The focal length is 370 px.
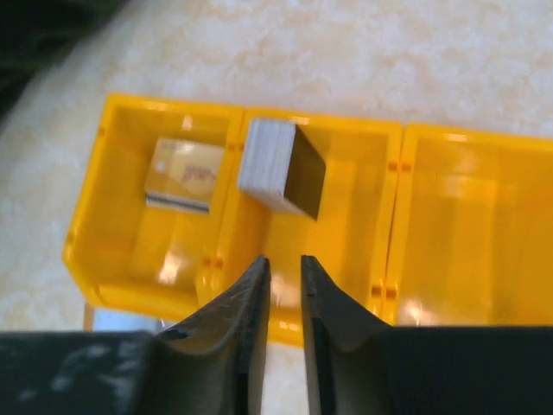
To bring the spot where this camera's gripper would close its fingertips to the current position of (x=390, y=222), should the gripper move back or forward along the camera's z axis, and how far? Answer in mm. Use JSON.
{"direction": "forward", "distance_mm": 106}

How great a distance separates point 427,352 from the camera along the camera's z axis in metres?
0.03

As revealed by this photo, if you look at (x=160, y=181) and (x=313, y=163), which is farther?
(x=160, y=181)

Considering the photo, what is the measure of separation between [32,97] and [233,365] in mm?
484

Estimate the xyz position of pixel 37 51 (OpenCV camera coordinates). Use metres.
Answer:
(-0.242, -0.158, 0.390)

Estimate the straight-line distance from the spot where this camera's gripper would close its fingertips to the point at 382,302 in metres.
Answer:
0.12

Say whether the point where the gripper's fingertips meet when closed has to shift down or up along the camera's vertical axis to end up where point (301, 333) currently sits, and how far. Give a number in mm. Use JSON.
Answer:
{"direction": "down", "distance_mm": 73}

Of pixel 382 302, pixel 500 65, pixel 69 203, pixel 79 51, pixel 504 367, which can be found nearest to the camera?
pixel 504 367

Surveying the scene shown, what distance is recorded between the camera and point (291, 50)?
38.3 cm

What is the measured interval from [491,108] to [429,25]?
105mm

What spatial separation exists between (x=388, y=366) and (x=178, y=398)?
2.2cm

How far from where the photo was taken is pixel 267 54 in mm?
387

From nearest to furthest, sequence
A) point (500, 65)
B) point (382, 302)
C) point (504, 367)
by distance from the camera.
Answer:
1. point (504, 367)
2. point (382, 302)
3. point (500, 65)

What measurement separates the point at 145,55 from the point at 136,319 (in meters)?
0.28

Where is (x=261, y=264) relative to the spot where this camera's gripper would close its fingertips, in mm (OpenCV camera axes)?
(-9, -1, -19)

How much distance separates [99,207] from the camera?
31.4 cm

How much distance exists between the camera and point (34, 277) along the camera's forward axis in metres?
0.38

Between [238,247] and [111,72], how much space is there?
0.27 meters

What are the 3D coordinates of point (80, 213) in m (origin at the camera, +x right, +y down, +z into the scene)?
(-0.153, 0.005, 0.299)

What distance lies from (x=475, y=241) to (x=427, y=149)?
3.91 inches

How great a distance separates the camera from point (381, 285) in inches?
9.68

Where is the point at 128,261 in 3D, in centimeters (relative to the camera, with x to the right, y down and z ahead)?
(-14.0, 5.1, 36.0)

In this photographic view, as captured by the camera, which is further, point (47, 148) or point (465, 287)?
point (47, 148)

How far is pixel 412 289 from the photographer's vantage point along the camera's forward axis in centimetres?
31.6

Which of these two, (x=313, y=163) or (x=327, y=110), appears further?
(x=327, y=110)

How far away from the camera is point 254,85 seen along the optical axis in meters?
0.38

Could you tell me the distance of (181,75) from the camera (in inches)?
15.76
